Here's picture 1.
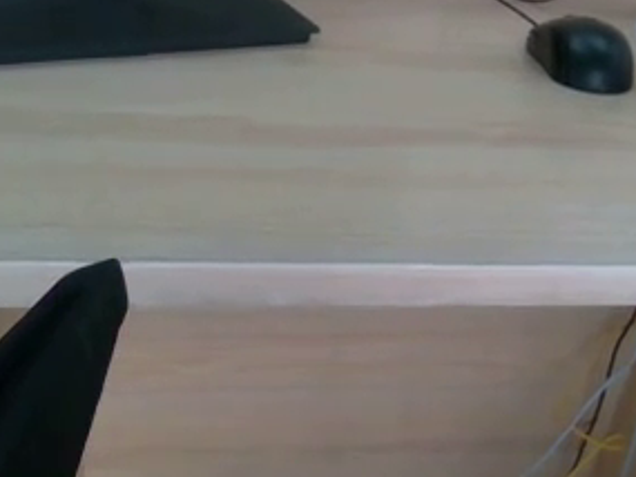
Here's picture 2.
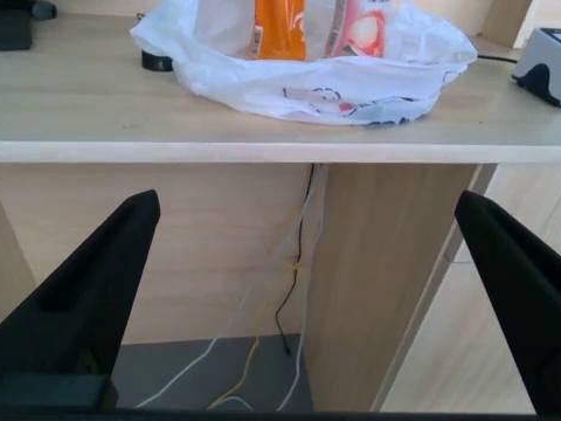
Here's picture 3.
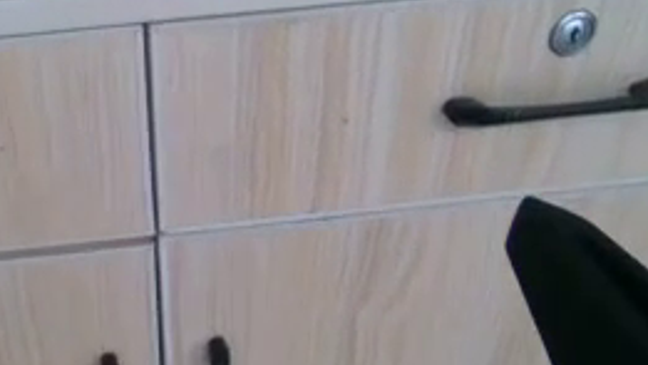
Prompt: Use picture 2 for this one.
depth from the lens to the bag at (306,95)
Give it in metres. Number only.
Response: 0.342

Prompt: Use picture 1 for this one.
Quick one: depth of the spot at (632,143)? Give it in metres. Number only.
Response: 0.374

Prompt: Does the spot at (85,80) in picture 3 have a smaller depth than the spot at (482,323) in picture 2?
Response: Yes

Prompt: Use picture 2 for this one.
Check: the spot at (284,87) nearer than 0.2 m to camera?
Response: No

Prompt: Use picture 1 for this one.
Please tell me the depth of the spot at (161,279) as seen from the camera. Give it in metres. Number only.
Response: 0.266

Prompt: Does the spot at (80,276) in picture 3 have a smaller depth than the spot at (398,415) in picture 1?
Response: Yes

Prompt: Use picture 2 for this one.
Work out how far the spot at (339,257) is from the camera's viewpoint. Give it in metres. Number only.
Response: 0.803

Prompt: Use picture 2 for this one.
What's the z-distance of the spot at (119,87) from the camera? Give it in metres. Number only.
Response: 0.403

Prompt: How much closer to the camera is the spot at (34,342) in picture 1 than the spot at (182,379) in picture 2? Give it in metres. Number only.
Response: 1.014

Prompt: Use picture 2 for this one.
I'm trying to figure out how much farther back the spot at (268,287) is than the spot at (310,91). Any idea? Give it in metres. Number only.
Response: 0.760

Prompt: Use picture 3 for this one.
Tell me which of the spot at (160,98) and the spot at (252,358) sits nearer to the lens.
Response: spot at (160,98)

